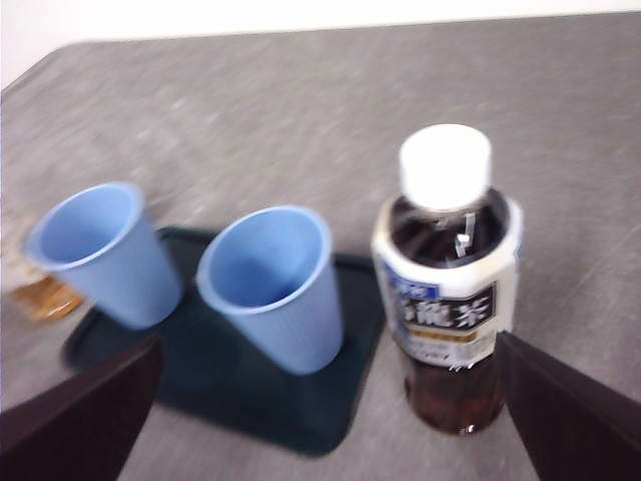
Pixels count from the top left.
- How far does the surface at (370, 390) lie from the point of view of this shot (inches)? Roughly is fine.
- Depth: 13 inches.
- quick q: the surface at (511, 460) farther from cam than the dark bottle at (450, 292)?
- yes
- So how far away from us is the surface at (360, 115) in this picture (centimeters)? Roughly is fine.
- Around 53 centimeters.
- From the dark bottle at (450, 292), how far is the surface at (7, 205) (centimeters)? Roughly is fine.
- About 36 centimeters.
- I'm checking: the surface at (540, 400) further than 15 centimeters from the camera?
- no
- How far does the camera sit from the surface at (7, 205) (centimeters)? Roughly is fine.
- Looks like 36 centimeters.
